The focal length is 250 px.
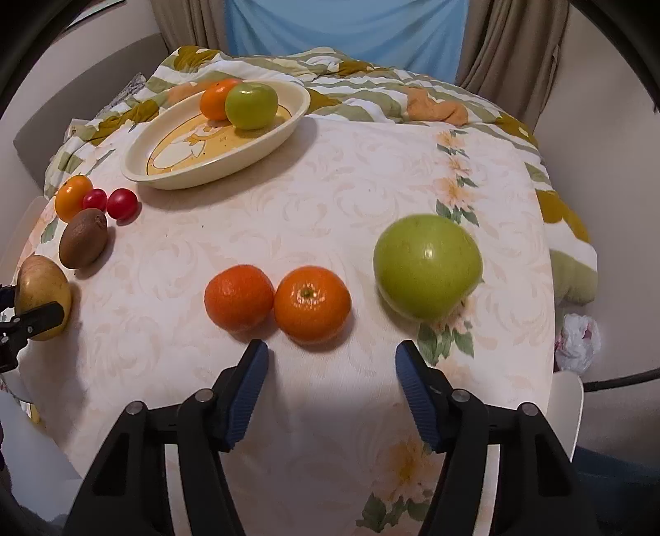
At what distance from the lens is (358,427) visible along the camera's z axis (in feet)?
0.356

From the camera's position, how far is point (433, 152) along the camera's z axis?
8.10 inches

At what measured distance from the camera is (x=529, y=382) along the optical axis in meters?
0.105

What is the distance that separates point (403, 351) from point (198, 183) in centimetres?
18.3

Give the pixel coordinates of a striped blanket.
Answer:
(371,91)

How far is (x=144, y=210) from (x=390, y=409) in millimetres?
239

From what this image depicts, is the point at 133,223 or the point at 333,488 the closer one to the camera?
the point at 333,488

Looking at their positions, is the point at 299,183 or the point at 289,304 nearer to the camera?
the point at 289,304

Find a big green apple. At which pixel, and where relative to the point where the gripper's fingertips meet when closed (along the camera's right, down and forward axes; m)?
(427, 266), offset (0.039, -0.043, -0.029)

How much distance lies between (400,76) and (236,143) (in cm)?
90.2

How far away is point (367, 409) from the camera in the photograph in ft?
0.369

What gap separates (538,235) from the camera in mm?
150

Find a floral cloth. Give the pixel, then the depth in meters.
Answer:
[330, 215], 0.166 meters

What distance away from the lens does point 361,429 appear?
0.108 metres

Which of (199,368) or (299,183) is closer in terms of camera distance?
(199,368)

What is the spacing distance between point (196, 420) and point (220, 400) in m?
0.013

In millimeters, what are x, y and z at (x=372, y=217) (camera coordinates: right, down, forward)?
(28, -43, 165)

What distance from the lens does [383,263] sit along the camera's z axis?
0.377 ft

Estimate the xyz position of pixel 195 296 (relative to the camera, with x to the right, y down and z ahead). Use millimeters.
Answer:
(-82, 9, 139)

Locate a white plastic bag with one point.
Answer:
[576,342]

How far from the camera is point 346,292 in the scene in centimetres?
11.4
